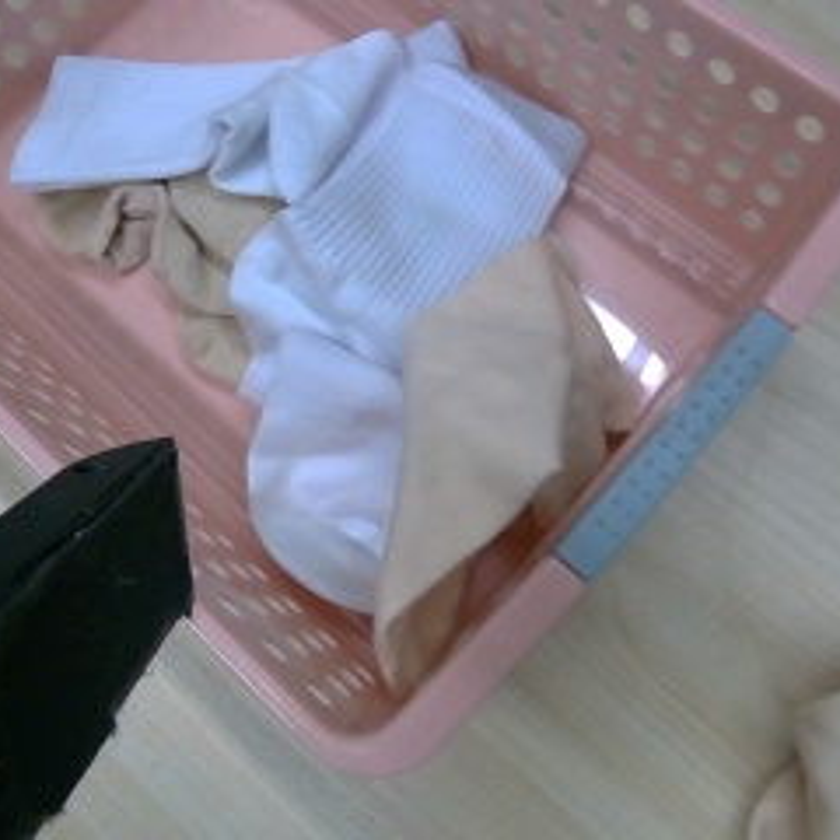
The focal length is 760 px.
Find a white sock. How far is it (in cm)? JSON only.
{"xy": [327, 446], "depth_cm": 23.9}
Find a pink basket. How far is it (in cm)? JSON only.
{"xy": [743, 169], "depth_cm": 24.0}
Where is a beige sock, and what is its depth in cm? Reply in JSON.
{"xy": [516, 386], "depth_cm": 19.5}
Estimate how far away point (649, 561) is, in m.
0.250
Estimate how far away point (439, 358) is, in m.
0.206
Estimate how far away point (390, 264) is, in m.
0.240
